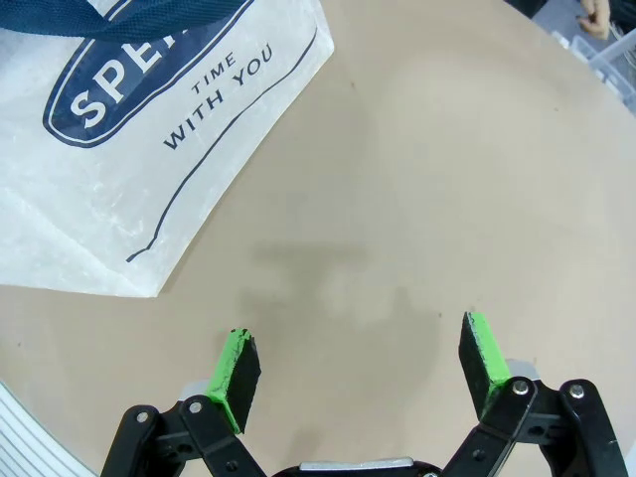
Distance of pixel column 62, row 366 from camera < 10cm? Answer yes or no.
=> no
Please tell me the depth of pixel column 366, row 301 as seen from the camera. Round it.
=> 23cm
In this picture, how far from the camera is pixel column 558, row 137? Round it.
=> 27cm
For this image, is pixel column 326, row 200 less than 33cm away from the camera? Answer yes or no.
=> yes
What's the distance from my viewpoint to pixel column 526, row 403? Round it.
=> 8cm
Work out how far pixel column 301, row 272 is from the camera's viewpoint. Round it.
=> 23cm
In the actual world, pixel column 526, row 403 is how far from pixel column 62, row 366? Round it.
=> 28cm
